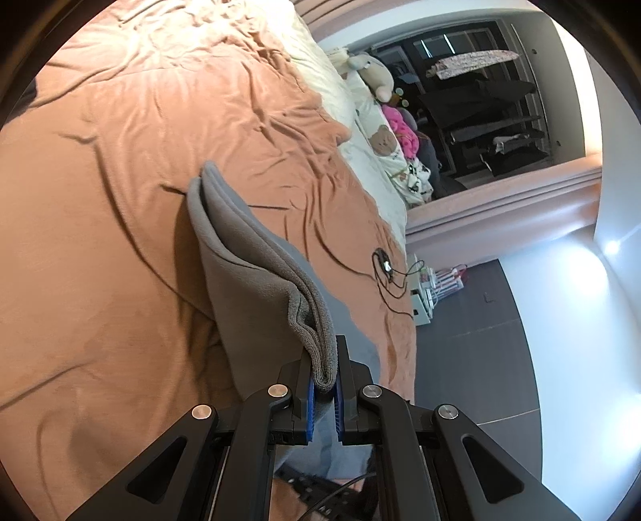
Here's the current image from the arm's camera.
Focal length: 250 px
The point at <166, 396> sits 190 millimeters from the camera.
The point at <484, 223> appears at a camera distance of 1551 millimeters.
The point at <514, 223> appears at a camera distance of 1471 millimeters.
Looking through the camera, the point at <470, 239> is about 1693 millimeters away.
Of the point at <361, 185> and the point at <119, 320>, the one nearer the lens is the point at <119, 320>.
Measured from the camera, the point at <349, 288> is 636 millimeters away.
